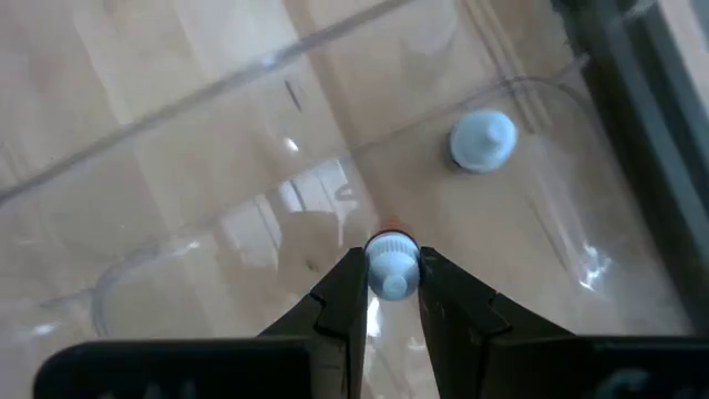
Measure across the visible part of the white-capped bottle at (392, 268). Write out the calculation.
Actual size ≈ 2.1 cm
Opposite edges: (392, 229), (392, 300)
Apparent size = 300 - 229 = 71 px
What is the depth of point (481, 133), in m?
0.096
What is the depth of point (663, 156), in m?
0.120
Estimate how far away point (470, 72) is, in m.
0.140
